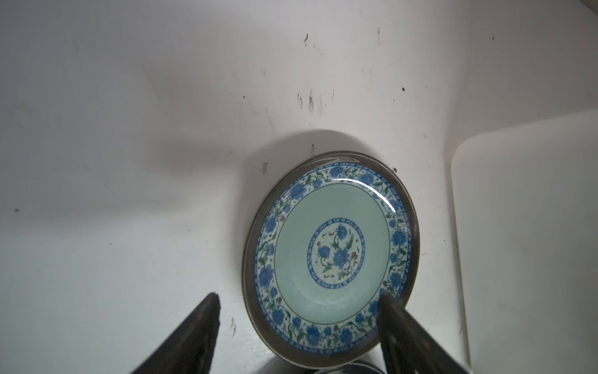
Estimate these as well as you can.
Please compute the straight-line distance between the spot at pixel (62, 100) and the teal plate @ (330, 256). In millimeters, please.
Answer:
191
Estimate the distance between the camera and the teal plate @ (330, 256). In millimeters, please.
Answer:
170
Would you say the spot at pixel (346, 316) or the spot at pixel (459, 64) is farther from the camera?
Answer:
spot at pixel (459, 64)
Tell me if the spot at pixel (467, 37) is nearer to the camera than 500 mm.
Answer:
Yes
